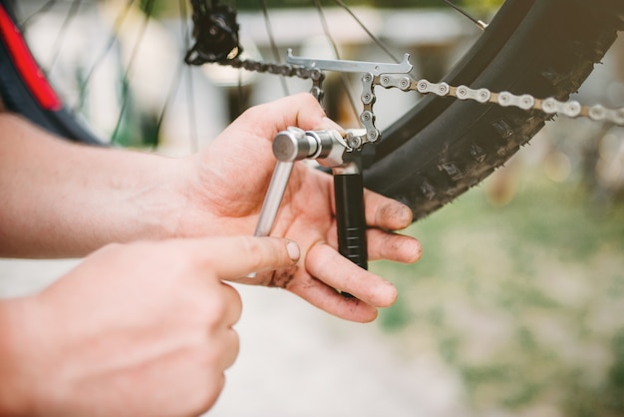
From this vantage point, how far off is the black tool handle, in inches? A rough figure will do.
23 inches
